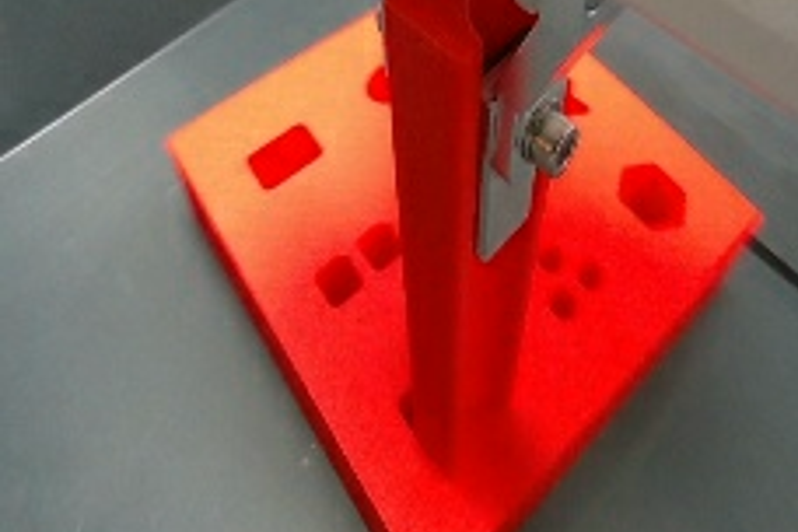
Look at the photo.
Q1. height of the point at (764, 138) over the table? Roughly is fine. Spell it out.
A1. Four centimetres.

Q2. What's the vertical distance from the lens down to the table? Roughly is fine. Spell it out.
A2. Twenty-six centimetres.

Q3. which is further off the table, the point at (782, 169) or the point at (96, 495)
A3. The point at (782, 169).

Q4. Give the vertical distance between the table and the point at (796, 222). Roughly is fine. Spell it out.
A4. Two centimetres.

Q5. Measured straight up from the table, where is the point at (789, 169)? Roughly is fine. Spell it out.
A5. Three centimetres.

